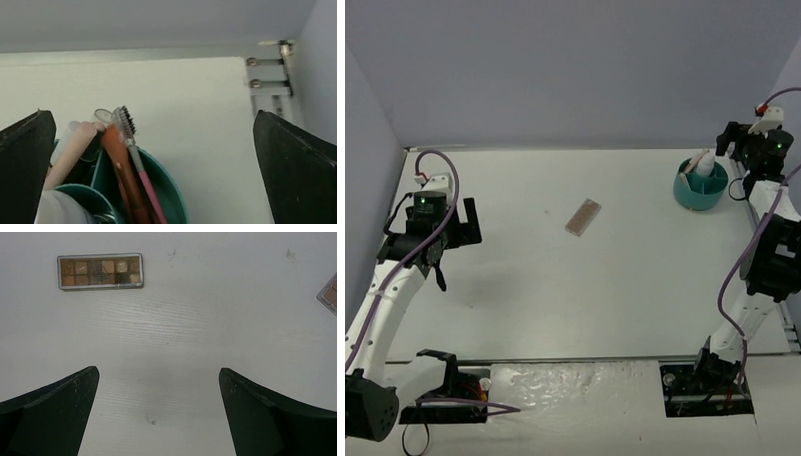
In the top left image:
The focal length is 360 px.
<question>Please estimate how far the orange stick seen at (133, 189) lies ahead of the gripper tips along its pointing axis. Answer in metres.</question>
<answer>0.023m.</answer>
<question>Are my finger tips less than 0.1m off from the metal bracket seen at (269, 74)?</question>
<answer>No.</answer>
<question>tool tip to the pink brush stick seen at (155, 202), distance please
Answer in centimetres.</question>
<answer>13.4cm.</answer>
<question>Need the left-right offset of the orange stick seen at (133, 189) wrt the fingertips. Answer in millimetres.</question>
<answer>Left: 14mm.</answer>
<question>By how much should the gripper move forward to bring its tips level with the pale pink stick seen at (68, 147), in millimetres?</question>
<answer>36mm.</answer>
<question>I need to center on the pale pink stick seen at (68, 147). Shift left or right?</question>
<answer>Left.</answer>
